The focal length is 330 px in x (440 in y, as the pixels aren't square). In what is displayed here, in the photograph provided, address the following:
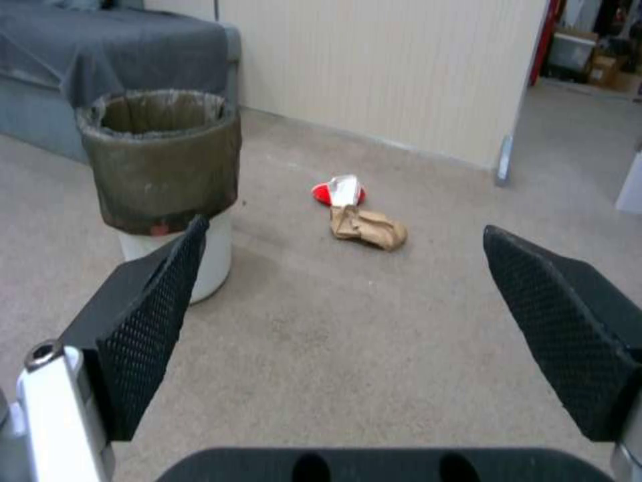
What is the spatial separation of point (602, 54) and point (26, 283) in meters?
4.933

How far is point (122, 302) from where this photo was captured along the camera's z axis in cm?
8.3

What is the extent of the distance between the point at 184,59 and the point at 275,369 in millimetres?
1028

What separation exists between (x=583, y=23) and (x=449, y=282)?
4.657 metres

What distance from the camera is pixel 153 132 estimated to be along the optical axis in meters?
0.679

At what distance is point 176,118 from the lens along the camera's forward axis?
0.691 metres

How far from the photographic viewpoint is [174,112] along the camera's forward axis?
2.252 ft

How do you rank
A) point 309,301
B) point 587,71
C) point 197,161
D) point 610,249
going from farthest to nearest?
point 587,71 > point 610,249 > point 309,301 > point 197,161

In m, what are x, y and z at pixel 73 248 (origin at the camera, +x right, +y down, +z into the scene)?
(-0.564, 0.013, 0.737)

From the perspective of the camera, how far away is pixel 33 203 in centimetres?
84.9

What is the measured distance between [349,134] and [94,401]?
148.8 centimetres

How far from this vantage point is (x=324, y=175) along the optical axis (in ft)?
3.735

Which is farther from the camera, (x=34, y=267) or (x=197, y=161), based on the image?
(x=34, y=267)

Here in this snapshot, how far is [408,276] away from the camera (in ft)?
2.501

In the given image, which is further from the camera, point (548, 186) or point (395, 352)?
point (548, 186)

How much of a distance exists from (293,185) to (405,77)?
62.9 cm

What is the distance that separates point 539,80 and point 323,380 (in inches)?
158.20

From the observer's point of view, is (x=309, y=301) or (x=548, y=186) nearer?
(x=309, y=301)

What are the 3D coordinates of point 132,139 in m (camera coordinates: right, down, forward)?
(-0.274, -0.109, 0.469)

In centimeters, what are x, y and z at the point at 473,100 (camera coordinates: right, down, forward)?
(58.9, -41.0, 127.9)

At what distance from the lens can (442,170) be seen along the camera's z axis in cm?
128.5

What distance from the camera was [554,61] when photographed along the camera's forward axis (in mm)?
3469

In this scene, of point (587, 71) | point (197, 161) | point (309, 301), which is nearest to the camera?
point (197, 161)
